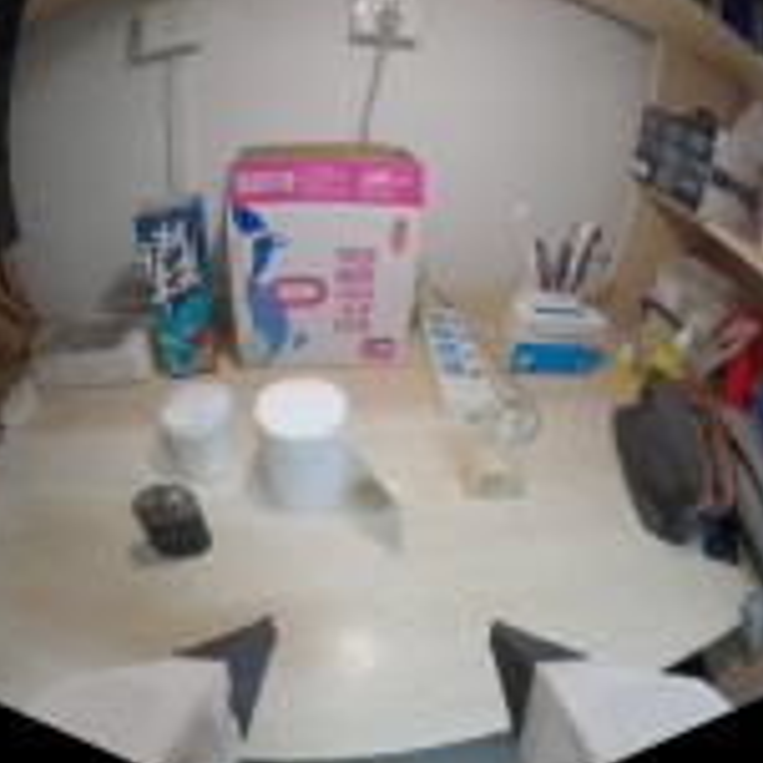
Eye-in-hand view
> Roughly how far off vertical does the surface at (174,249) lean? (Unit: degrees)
0°.
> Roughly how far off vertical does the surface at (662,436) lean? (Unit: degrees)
11°.
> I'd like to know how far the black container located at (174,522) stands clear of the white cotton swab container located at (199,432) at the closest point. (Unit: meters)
0.07 m.
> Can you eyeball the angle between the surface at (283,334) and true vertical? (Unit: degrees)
0°.
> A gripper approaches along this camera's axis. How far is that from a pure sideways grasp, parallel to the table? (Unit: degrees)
38°.
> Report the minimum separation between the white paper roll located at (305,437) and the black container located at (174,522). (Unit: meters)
0.07 m.
